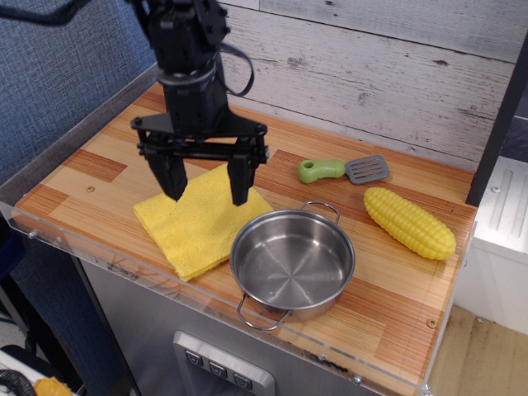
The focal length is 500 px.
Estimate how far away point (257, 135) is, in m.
0.346
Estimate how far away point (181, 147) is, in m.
0.372
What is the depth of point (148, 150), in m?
0.369
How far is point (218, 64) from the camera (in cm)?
35.0
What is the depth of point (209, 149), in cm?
36.7
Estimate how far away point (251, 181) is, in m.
0.398
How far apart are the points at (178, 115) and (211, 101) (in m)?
0.025
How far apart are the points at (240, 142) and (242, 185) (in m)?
0.033
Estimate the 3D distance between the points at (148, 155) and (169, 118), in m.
0.032
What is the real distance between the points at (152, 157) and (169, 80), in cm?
7.5
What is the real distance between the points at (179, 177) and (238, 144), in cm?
7.3
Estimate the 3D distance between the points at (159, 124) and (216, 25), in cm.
8.6
